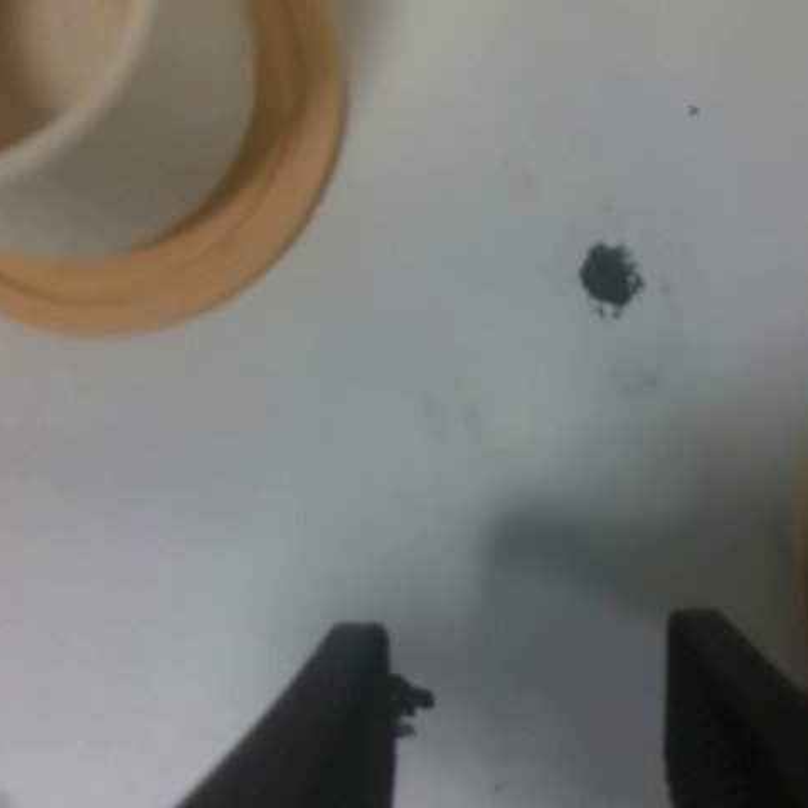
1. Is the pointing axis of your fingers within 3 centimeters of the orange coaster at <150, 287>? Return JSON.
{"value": false}
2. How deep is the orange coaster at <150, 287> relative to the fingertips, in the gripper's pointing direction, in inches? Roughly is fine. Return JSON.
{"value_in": 2}
